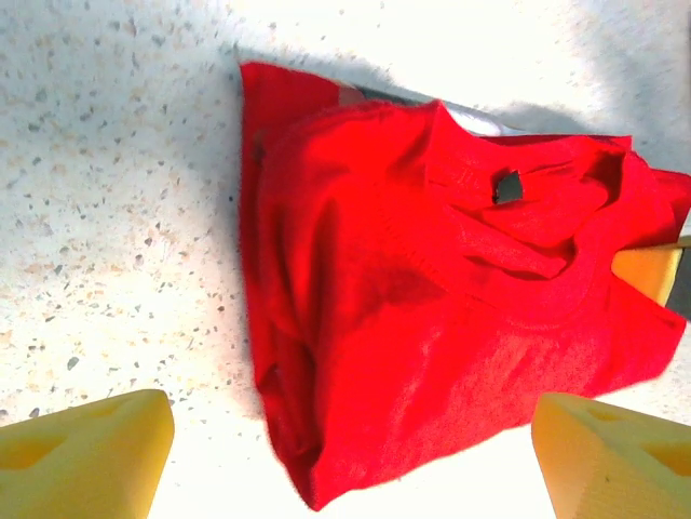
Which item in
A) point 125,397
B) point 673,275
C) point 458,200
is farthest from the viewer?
point 673,275

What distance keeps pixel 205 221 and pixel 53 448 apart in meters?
0.110

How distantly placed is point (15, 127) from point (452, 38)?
21.8 cm

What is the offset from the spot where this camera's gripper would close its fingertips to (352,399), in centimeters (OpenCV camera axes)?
(0.1, 1.9, 6.8)

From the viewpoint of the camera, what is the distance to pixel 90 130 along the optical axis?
5.91 inches

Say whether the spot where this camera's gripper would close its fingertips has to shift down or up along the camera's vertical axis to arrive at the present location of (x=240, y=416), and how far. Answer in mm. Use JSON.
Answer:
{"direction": "down", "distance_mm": 31}

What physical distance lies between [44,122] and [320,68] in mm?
115

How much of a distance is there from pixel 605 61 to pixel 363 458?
34.5 centimetres

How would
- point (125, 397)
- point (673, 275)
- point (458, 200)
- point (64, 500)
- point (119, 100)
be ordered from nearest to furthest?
point (64, 500) < point (125, 397) < point (119, 100) < point (458, 200) < point (673, 275)

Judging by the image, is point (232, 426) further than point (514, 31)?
No

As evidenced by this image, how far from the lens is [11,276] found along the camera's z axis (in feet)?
0.451

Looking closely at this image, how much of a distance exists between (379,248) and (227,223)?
6.5 cm

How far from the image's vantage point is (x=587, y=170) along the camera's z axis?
10.39 inches

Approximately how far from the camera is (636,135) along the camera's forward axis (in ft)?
1.139

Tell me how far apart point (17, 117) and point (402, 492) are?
22.8 centimetres

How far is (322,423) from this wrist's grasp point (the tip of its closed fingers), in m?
0.072

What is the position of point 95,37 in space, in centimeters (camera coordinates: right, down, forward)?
(-9.1, -8.1, 15.2)

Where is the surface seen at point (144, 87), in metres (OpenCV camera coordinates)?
(-0.077, -0.066, 0.160)

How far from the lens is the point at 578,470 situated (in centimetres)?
7.7

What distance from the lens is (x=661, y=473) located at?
0.197ft

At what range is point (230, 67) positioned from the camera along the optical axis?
0.580ft

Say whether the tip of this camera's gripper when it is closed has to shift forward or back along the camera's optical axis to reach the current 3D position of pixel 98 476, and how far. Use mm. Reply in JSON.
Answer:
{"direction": "back", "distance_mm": 24}

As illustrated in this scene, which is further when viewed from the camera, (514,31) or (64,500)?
(514,31)

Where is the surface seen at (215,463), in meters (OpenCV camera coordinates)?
(-0.052, 0.082, 0.168)

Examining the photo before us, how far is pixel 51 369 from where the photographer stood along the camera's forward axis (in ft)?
0.466

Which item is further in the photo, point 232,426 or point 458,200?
point 458,200

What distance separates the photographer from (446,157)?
20.8 centimetres
